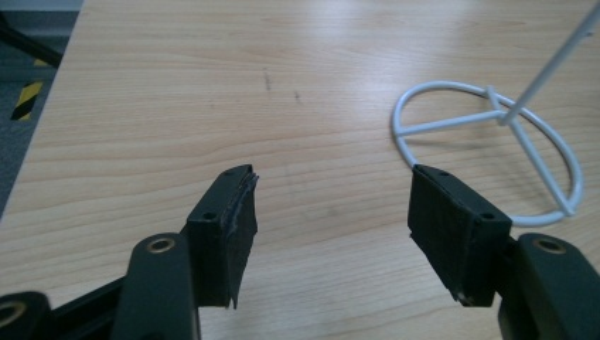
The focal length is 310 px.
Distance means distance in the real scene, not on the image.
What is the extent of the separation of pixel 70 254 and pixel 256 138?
0.380 feet

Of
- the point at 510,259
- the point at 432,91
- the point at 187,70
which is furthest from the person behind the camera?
the point at 432,91

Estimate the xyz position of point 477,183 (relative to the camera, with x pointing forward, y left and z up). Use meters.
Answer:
(0.201, -0.118, -0.009)

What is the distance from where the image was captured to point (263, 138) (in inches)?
7.94

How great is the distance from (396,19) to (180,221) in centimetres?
31.0

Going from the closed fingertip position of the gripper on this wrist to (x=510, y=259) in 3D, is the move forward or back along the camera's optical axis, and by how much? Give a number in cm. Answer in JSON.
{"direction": "back", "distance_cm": 4.5}

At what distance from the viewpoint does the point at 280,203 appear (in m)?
0.173

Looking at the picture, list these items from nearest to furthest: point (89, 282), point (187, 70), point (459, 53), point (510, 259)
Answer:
point (510, 259)
point (89, 282)
point (187, 70)
point (459, 53)

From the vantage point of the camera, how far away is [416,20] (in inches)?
13.31

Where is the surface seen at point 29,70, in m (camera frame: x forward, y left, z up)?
(1.084, 0.961, 0.354)

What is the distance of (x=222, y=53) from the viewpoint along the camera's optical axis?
0.254 metres

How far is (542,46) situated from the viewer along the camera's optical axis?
0.339 metres

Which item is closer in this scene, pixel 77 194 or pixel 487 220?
pixel 487 220

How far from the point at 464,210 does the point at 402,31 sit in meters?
0.295

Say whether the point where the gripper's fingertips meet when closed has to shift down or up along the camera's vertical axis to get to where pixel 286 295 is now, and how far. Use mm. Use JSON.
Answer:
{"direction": "down", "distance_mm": 52}

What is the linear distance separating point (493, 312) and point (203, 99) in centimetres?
21.4

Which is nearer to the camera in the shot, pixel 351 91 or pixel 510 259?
pixel 510 259

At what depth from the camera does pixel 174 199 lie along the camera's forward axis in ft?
0.547

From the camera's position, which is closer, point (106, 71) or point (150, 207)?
point (150, 207)

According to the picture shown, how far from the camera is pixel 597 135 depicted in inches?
9.79

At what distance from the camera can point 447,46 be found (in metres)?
0.311

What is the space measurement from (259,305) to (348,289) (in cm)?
4.3

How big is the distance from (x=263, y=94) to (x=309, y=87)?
37 millimetres

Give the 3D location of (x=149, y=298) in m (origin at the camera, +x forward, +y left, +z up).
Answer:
(0.052, 0.026, -0.022)

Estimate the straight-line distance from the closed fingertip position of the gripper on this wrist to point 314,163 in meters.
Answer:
0.082

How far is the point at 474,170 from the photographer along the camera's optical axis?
0.207 m

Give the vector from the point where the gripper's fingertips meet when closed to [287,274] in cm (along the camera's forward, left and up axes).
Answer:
(3.7, 1.6, -4.4)
